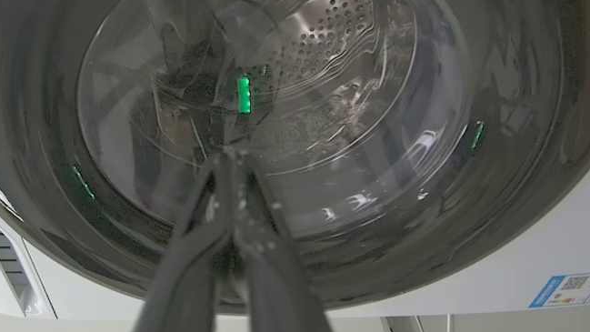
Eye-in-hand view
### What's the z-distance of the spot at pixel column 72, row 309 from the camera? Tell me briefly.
The camera is separated from the spot at pixel column 72, row 309 by 0.503 metres.

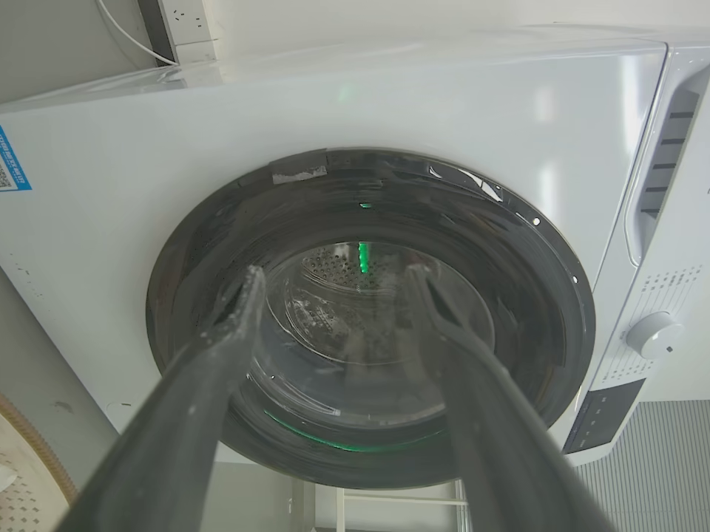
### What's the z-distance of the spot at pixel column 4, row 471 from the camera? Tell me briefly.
The camera is separated from the spot at pixel column 4, row 471 by 0.350 metres.

